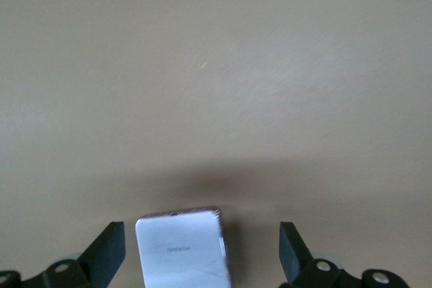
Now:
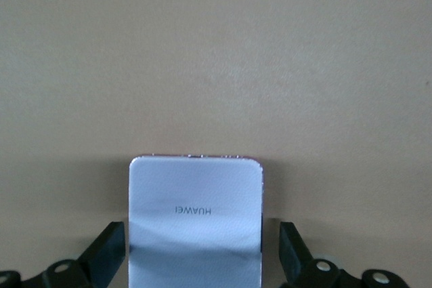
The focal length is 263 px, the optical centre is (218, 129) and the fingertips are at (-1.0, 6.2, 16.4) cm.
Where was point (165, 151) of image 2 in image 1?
[156, 211]
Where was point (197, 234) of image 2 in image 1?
[183, 263]
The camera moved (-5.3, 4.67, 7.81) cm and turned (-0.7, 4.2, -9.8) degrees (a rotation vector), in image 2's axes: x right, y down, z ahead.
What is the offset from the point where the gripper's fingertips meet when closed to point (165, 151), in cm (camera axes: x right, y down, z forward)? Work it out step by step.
Same point in image 1: (156, 211)
Lens distortion: small
Corrected for the turn = (156, 211) rotated by (0.7, -4.2, 9.8) degrees = (122, 196)
Disparity in y = 196 - 151 = 45 px
Pixels from centre = 196 - 129 = 67 px
Depth = (focal length * move down - pixels from centre * move ahead) / disparity = (263 * 4.67 - 67 * 7.81) / 45 = (1228.21 - 523.27) / 45 = 704.94 / 45 = 15.7 cm
Right of the camera = (x - centre x) * depth / focal length = (165 - 218) * 15.7 / 263 = -3.2 cm
Down from the camera = (y - centre y) * depth / focal length = (151 - 129) * 15.7 / 263 = 1.3 cm
From the fingertips = (right, down, depth) - fingertips = (-3.2, 1.3, 15.7) - (-1.0, 6.2, 16.4) = (-2.2, -4.9, -0.7) cm
Between the fingers? no
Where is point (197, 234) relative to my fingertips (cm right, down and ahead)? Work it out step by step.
Same point in image 1: (183, 263)
Lens distortion: small
Corrected for the turn = (183, 263) rotated by (0.7, -4.2, 9.8) degrees = (141, 251)
Disparity in x = 141 - 197 = -56 px
Pixels from centre = 141 - 218 = -77 px
Depth = (focal length * move right - pixels from centre * move ahead) / disparity = (263 * (-5.3) - (-77) * 7.81) / (-56) = (-1393.9 - (-601.37)) / (-56) = -792.53 / (-56) = 14.2 cm
Right of the camera = (x - centre x) * depth / focal length = (197 - 218) * 14.2 / 263 = -1.1 cm
Down from the camera = (y - centre y) * depth / focal length = (234 - 129) * 14.2 / 263 = 5.7 cm
From the fingertips = (right, down, depth) - fingertips = (-1.1, 5.7, 14.2) - (-1.0, 6.2, 16.4) = (-0.1, -0.5, -2.2) cm
Between the fingers? yes
